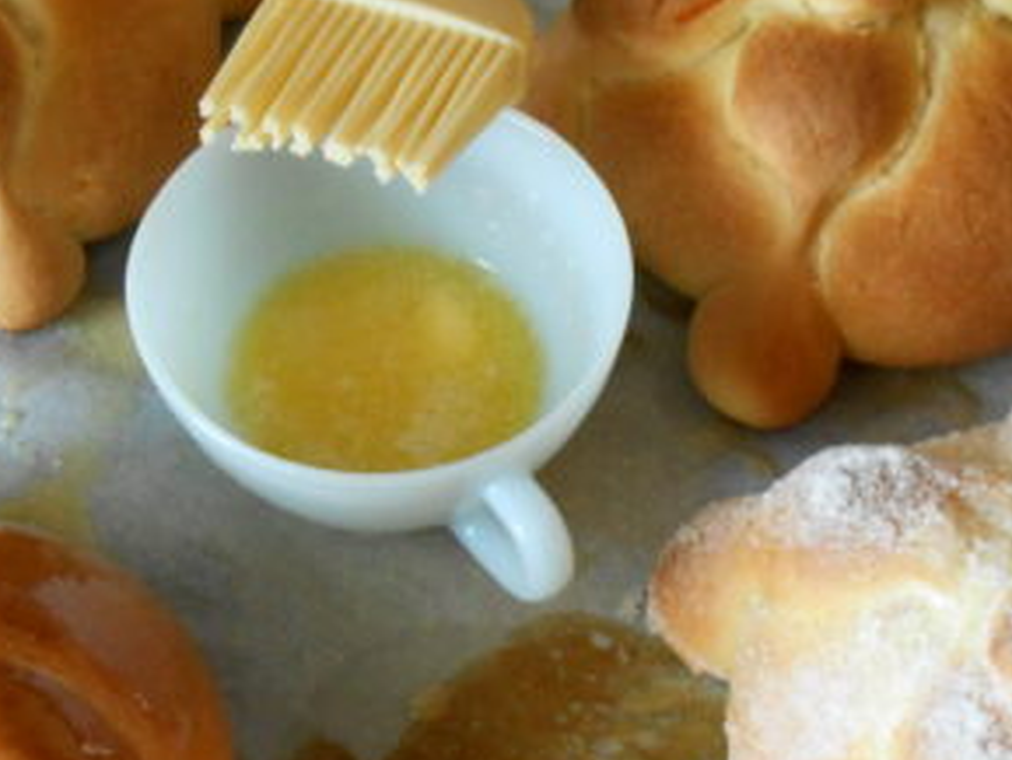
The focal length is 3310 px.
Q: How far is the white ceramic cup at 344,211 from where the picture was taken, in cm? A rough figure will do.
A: 61 cm.
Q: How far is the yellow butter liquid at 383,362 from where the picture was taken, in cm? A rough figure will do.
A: 60 cm.
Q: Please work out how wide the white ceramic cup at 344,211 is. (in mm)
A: 88 mm.
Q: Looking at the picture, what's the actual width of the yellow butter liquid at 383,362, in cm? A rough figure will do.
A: 6 cm.
